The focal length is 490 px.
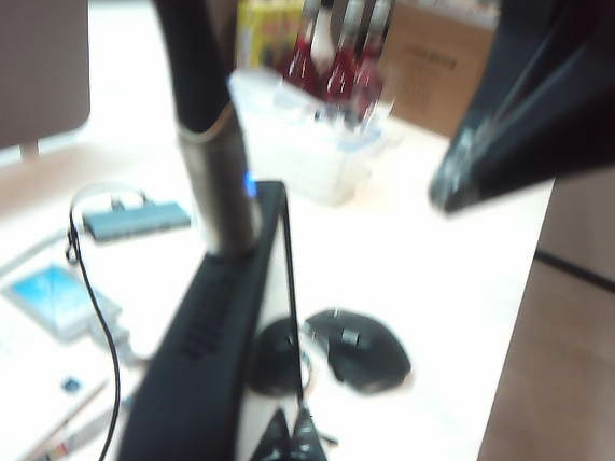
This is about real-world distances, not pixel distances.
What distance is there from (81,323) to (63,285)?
0.197 ft

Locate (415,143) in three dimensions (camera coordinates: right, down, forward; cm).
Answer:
(24.9, -20.0, 112.3)

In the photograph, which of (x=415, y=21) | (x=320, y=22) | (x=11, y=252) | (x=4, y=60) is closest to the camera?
(x=11, y=252)

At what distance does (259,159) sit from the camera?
804 mm

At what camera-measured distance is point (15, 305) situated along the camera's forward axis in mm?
486

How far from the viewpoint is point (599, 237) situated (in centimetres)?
212.5

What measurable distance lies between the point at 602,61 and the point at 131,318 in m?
0.48

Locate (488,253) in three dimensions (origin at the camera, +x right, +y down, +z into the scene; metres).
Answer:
(0.288, 0.037, 0.773)

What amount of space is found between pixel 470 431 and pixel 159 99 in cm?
83.9

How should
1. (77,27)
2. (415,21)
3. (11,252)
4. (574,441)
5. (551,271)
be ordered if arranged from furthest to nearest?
1. (551,271)
2. (574,441)
3. (415,21)
4. (77,27)
5. (11,252)

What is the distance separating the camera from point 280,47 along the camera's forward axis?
3.277ft

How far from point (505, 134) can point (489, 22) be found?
106.1 centimetres

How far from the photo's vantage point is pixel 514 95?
0.439ft

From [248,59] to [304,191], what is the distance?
336 millimetres

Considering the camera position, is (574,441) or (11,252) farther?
(574,441)

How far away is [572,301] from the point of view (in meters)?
2.08

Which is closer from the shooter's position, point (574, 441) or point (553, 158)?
point (553, 158)

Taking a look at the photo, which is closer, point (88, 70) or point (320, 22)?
point (88, 70)

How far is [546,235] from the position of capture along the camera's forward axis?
7.345ft

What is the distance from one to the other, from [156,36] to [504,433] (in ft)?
4.96

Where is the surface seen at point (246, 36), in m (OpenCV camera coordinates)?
(-0.116, -0.370, 0.938)

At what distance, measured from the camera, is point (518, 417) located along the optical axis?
148.5 centimetres

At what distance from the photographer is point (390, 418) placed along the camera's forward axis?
0.47m
